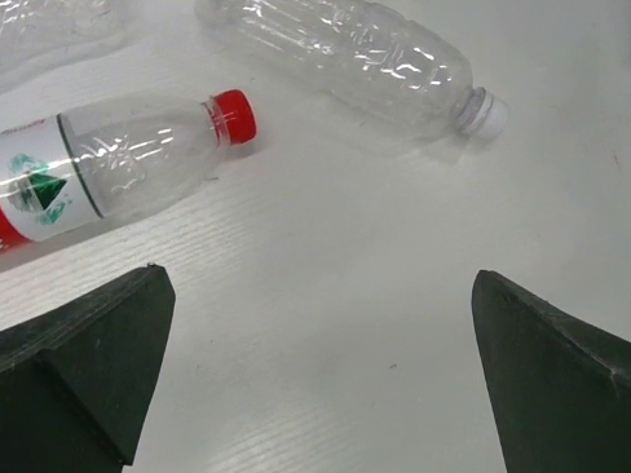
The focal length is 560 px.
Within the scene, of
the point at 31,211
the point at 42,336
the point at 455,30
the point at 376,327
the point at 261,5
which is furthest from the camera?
the point at 455,30

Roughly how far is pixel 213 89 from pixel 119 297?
279 millimetres

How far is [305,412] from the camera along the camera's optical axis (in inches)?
14.10

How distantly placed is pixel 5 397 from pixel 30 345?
0.047 ft

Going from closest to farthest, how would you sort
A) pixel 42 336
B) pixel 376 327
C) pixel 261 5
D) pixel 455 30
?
1. pixel 42 336
2. pixel 261 5
3. pixel 376 327
4. pixel 455 30

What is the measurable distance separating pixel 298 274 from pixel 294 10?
163 mm

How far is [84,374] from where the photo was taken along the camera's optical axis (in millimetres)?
102

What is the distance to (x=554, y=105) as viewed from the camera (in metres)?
0.421

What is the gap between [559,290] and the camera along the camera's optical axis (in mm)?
402

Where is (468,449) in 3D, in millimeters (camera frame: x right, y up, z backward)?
(103, -142, -375)

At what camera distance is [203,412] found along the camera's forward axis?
1.138ft

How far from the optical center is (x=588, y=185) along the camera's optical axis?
41.8cm

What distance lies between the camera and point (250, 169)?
0.370 m

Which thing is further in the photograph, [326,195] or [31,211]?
[326,195]

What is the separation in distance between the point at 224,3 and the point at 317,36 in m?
0.058

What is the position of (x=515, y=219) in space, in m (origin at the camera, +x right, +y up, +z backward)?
(0.146, 0.013, -0.402)

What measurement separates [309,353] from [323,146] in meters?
0.138

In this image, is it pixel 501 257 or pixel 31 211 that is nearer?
pixel 31 211

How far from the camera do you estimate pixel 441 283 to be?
1.264 ft

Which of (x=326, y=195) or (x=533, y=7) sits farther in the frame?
(x=533, y=7)

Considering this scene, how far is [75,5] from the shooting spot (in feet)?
1.104

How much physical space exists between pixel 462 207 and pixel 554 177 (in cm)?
8.0

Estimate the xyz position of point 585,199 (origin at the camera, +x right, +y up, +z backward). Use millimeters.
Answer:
(205, 28, -416)
